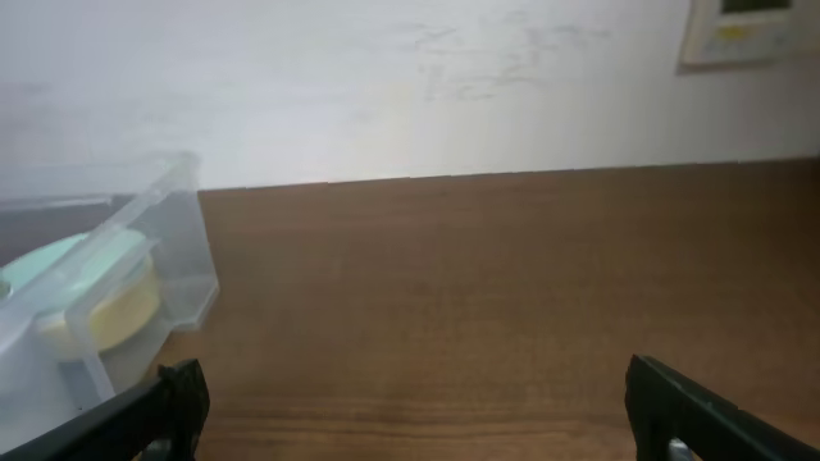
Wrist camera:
How far must the end effector move forward until its tips are level with the container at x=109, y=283? [centimeters] Return JSON.
Answer: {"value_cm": 14}
Should the hand be moved left or right to match up with the container? Return JSON.
Answer: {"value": "left"}
